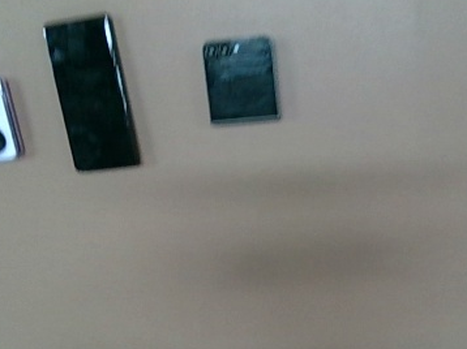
After rotating the photo 90 degrees clockwise, is the small black flip phone at (241, 81) higher or lower than the long black slab at (91, 93)?
A: lower B: higher
A
Pushing the long black slab at (91, 93) from its left side in the image, would it travel toward the edge or the middle of the photo?
A: the middle B: the edge
A
